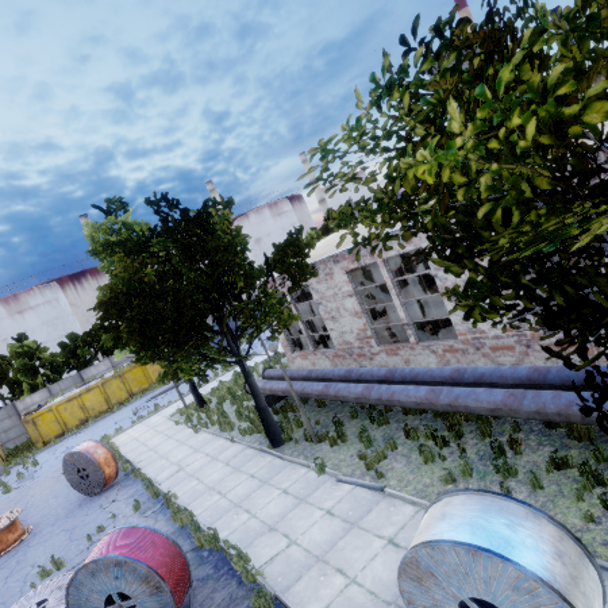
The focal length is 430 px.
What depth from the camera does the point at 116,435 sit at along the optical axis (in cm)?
2559

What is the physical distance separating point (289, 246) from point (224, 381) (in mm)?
13499

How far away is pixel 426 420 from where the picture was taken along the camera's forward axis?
11.9 metres

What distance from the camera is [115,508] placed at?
1497cm

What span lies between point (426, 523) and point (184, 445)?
15.2 m

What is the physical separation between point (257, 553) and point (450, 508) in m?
5.65

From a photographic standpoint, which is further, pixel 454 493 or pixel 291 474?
pixel 291 474

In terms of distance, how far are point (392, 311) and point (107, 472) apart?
17.2 m

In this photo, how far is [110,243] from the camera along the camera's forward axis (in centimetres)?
2193

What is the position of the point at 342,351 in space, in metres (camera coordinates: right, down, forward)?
(1.60, 2.05, 18.28)

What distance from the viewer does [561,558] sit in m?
4.51

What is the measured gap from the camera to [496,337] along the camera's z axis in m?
12.3

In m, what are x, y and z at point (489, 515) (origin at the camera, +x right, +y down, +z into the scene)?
(2.09, 2.39, 4.89)

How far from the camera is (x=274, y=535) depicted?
9639mm

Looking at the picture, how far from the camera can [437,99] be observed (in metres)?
4.05

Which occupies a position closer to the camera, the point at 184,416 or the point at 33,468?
the point at 184,416

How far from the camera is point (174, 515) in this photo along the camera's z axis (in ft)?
40.0

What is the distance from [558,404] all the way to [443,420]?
12.7 feet

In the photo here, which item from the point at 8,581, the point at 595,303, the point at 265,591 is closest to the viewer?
the point at 595,303

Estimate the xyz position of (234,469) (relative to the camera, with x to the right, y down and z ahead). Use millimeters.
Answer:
(-2299, 5444, 13996)

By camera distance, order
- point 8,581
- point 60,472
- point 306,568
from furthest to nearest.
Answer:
point 60,472, point 8,581, point 306,568

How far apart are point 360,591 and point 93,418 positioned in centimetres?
3195

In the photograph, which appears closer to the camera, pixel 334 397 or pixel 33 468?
pixel 334 397
